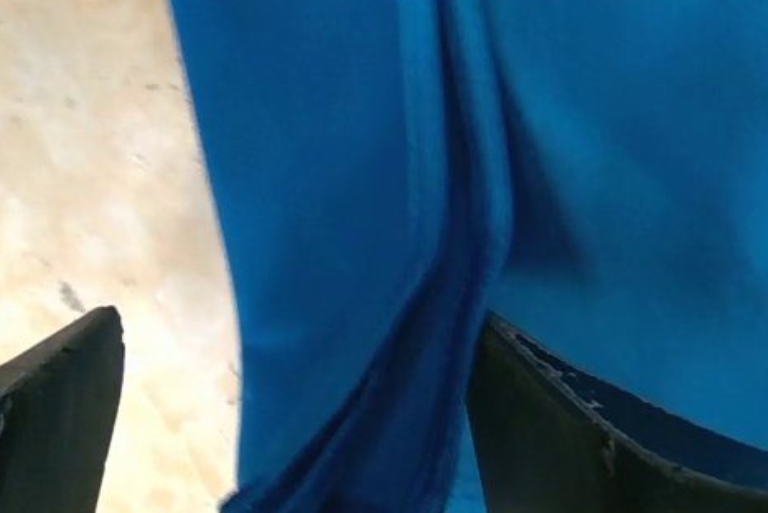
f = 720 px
L/R of the cloth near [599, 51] w.r.t. gripper = Right
forward reach from fingertips to the cloth = 3.1 cm
